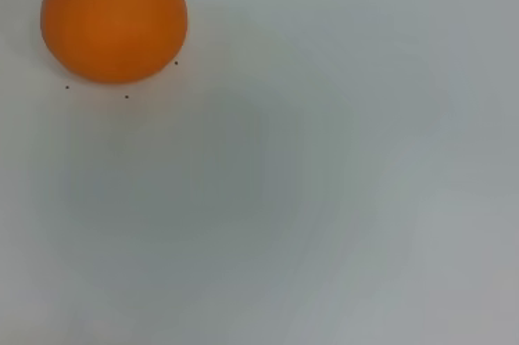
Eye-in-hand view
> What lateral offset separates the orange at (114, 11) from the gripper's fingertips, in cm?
3.0 centimetres left
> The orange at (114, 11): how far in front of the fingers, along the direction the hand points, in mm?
338 millimetres
